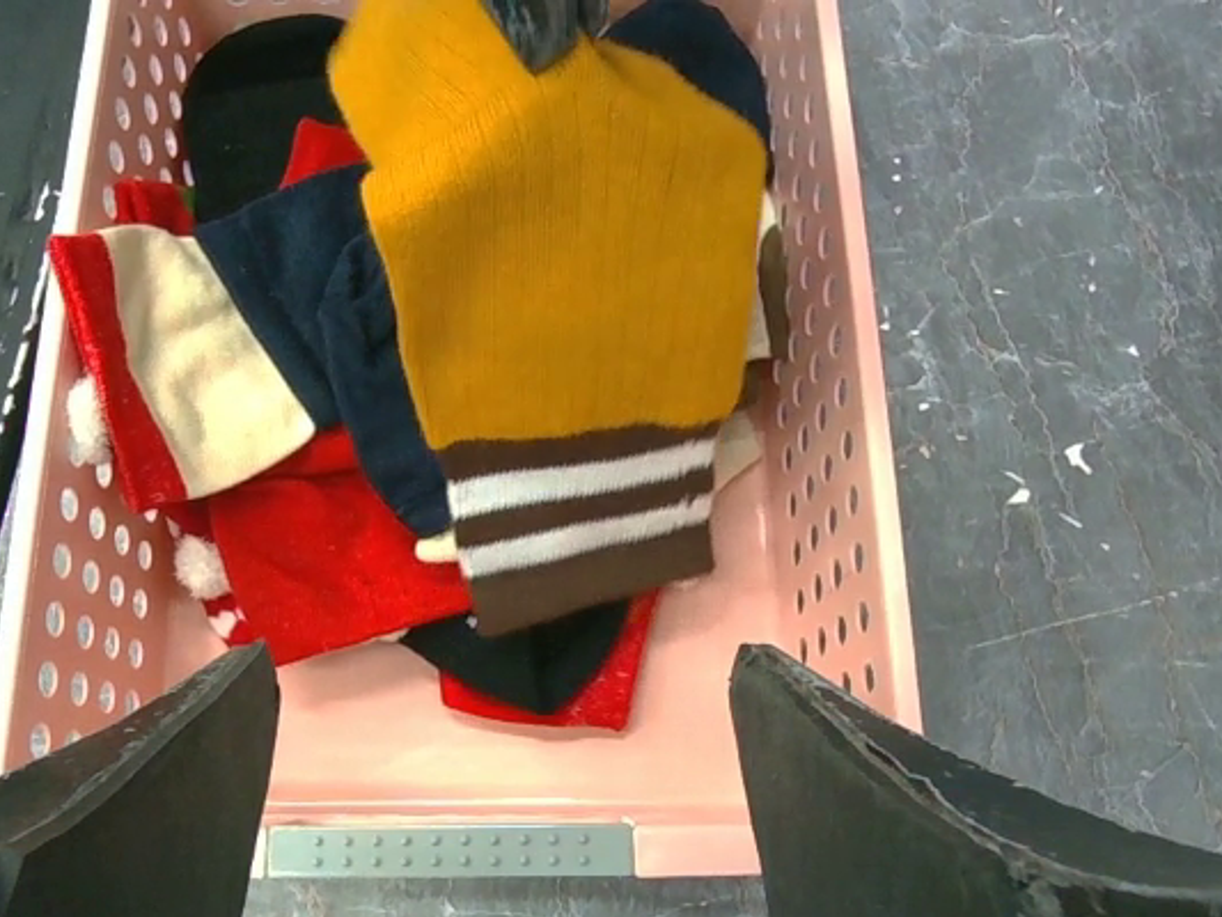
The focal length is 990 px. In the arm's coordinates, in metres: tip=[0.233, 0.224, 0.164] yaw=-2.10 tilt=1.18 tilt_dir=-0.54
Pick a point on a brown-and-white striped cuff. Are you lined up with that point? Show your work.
Brown-and-white striped cuff: pixel (581, 510)
Going straight down, the gripper lands at: (500, 758)
Gap right in the picture ≈ 0.021 m
Gap up in the picture ≈ 0.059 m
Picture right, in the arm's axes = (cos(yaw), sin(yaw)) = (cos(-2.10), sin(-2.10)) = (-0.505, -0.863)
Picture up, in the arm's axes = (-sin(yaw), cos(yaw)) = (0.863, -0.505)
Move = gap right * picture right + gap up * picture up = 0.021 * (-0.505, -0.863) + 0.059 * (0.863, -0.505) = (0.040, -0.048) m
Goal = tip + move = (0.233, 0.224) + (0.040, -0.048) = (0.273, 0.176) m
Length of the move = sqrt(0.040^2 + (-0.048)^2) = 0.062 m
Lined up (within 0.02 m)? 0.062 >= 0.02, so no
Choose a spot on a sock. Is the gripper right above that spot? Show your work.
Sock: pixel (576, 173)
Going straight down, the gripper lands at: (500, 758)
Gap right in the picture ≈ 0.015 m
Gap up in the picture ≈ 0.104 m
Picture right, in the arm's axes = (cos(yaw), sin(yaw)) = (cos(-2.10), sin(-2.10)) = (-0.505, -0.863)
Picture up, in the arm's axes = (-sin(yaw), cos(yaw)) = (0.863, -0.505)
Move = gap right * picture right + gap up * picture up = 0.015 * (-0.505, -0.863) + 0.104 * (0.863, -0.505) = (0.082, -0.065) m
Goal = tip + move = (0.233, 0.224) + (0.082, -0.065) = (0.315, 0.159) m
Length of the move = sqrt(0.082^2 + (-0.065)^2) = 0.105 m
Lined up (within 0.02 m)? 0.105 >= 0.02, so no
